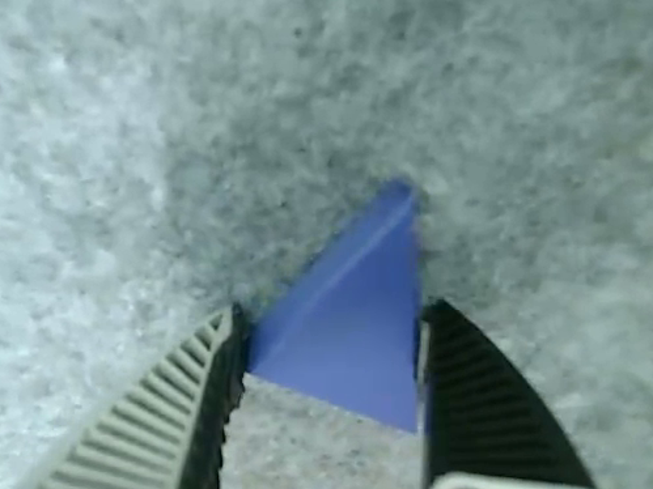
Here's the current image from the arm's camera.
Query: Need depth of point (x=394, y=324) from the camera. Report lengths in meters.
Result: 0.113 meters
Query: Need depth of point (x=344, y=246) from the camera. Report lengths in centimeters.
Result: 10.5 centimeters
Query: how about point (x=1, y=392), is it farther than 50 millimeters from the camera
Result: yes
